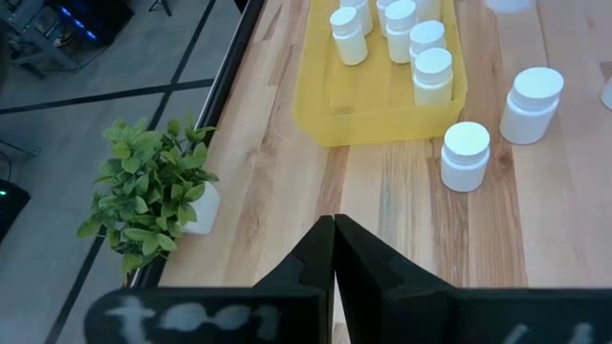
Operator: Reading this image like a line of English text, which would you reach first, the bottle at [534, 95] or the cap at [404, 23]?
Robot: The cap.
Operator: Sliding the cap at [404, 23] straight sideways in the image until it meets the bottle at [534, 95], which direction would it travel: right or left?
Robot: Right.
